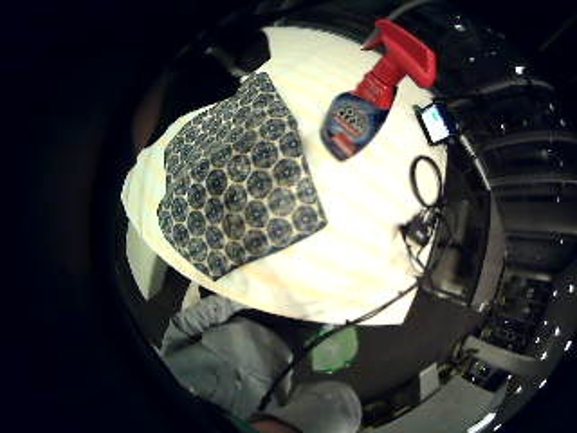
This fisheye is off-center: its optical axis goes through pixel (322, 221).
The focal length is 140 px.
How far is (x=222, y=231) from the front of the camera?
0.577ft

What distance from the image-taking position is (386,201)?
0.287 metres

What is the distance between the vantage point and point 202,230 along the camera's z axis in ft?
0.549

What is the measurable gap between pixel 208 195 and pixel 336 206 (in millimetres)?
221

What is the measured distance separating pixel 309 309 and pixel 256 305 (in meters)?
0.106

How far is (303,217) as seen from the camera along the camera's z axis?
19.6 centimetres

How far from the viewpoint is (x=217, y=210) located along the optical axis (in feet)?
0.557

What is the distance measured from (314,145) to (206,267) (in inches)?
11.76

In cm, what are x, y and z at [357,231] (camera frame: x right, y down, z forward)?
(7.1, 2.1, 27.1)

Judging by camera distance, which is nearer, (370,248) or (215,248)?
(215,248)

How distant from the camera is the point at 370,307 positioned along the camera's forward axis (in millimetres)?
278

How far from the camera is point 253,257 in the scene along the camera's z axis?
19.1 centimetres

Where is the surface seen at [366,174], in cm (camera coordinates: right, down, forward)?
(9.4, -10.1, 27.4)

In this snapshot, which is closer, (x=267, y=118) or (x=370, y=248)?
(x=267, y=118)

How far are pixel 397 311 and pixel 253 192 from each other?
17.27 inches

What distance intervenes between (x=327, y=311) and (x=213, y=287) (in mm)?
241

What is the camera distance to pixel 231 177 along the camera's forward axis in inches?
6.62

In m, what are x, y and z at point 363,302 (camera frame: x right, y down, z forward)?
(0.092, 0.184, 0.274)

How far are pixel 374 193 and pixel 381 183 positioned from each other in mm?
33

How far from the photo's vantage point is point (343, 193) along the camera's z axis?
10.36 inches
